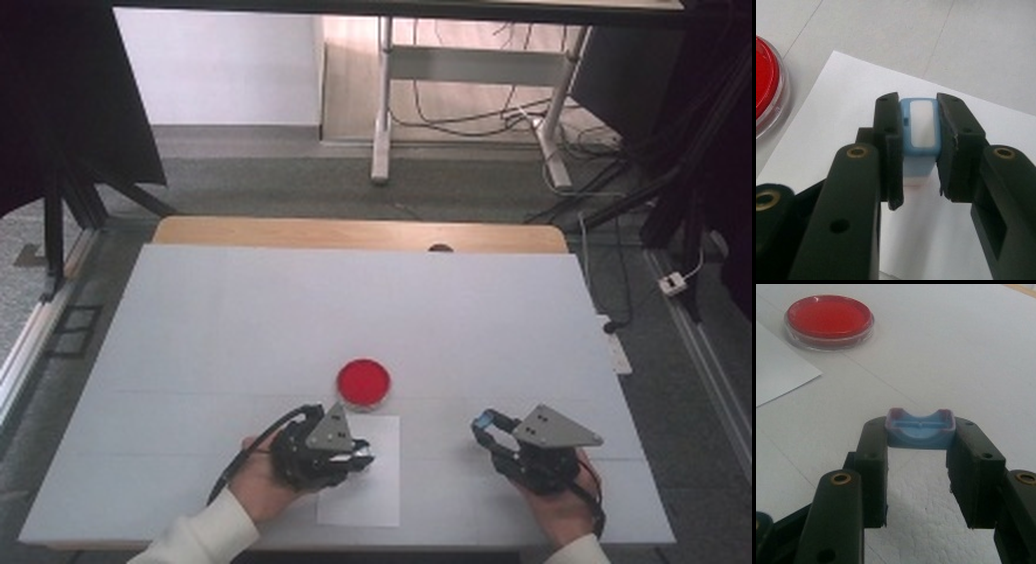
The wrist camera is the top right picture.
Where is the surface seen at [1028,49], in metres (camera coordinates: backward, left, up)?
(-0.163, -0.087, 0.059)

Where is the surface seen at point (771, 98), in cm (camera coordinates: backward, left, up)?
(-14.0, 6.9, 2.3)

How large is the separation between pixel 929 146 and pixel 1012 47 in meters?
0.111

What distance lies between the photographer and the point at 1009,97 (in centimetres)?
14.9

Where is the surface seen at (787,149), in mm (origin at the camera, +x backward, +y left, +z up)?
(-140, 60, -5)

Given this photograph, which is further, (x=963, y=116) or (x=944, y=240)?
(x=944, y=240)

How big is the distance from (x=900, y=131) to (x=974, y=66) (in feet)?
0.313

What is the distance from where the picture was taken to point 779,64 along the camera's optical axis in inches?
5.84

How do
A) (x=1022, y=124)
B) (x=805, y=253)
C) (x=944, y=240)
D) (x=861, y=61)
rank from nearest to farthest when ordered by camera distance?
(x=805, y=253) → (x=944, y=240) → (x=1022, y=124) → (x=861, y=61)

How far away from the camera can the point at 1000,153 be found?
0.081 metres

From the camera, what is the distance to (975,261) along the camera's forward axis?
4.54 inches

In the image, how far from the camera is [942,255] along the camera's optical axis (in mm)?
117

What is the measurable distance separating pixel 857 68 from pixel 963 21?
0.081 meters

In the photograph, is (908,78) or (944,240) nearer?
(944,240)

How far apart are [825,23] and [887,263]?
0.159 meters

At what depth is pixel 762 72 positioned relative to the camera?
146mm

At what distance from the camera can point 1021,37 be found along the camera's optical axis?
16.7cm

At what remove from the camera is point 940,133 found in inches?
3.99

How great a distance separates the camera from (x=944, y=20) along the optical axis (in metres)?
0.176

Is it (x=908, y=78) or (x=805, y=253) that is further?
(x=908, y=78)

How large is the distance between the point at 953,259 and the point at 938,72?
0.347 feet

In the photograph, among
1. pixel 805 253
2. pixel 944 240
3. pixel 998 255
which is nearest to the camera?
pixel 805 253

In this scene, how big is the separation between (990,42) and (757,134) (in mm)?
154
